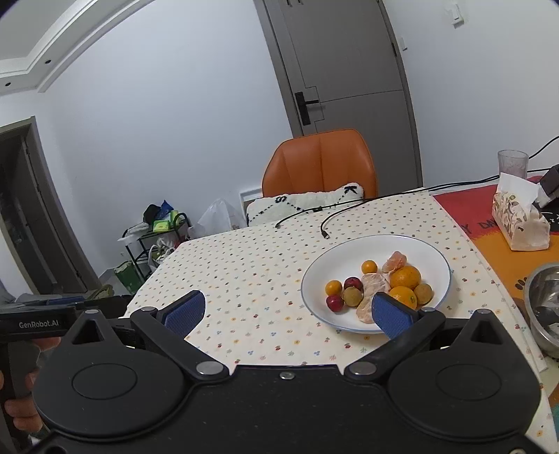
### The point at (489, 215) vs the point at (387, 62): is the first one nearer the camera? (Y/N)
Y

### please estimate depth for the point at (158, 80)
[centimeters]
157.7 centimeters

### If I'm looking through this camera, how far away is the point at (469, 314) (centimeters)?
25.6 centimeters

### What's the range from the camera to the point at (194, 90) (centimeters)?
161.5 centimeters

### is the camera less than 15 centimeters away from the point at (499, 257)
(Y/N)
N

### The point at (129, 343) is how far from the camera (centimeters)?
7.6 centimeters

